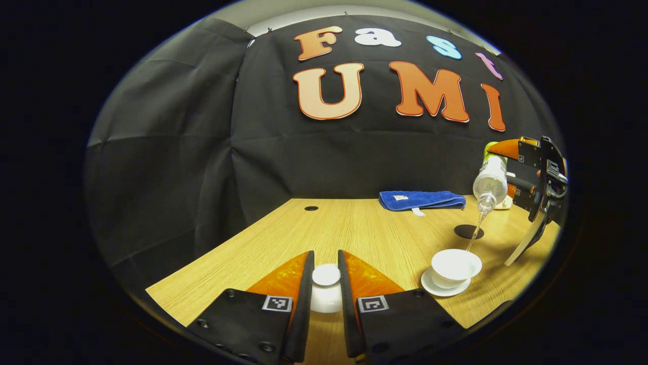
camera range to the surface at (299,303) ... 6.5 cm.
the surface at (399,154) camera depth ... 60.2 cm.
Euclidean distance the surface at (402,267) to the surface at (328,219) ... 31.4 cm.
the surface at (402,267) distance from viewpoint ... 24.4 cm.
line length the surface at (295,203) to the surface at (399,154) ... 50.7 cm.
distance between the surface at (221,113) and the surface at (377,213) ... 79.2 cm.
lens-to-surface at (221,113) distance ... 52.8 cm.
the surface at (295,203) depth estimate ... 70.8 cm.
